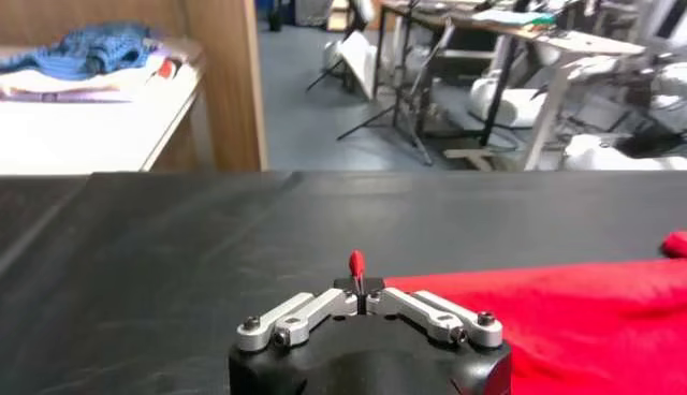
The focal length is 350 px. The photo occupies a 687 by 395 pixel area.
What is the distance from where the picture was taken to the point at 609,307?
0.267m

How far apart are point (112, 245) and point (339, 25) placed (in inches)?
214.68

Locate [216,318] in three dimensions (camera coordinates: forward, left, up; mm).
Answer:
(254, 92, -86)

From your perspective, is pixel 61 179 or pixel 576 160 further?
pixel 576 160

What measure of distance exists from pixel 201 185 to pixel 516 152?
90.71 inches

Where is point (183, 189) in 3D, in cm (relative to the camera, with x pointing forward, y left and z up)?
(38.0, 17.4, 1.0)

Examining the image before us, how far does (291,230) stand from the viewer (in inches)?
13.36

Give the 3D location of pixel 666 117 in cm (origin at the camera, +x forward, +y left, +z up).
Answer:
(153.7, -141.7, 35.6)

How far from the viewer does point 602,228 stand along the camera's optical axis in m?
0.378

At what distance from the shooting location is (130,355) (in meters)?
0.226

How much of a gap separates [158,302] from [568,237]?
38.5cm

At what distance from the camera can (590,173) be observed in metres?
0.474

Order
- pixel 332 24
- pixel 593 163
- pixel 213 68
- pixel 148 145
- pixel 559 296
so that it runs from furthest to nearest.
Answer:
pixel 332 24 → pixel 593 163 → pixel 213 68 → pixel 148 145 → pixel 559 296

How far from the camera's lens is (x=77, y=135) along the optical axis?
483 mm

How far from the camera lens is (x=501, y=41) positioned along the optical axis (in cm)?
339.1

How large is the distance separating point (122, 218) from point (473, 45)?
3.850 meters

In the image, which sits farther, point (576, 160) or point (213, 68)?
point (576, 160)

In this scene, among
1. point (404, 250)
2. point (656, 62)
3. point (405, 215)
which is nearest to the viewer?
point (404, 250)

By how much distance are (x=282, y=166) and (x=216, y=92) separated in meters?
1.111

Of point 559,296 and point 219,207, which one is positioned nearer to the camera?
point 559,296

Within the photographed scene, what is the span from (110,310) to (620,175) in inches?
23.65

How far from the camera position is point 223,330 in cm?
24.7

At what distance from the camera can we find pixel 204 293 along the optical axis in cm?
27.2
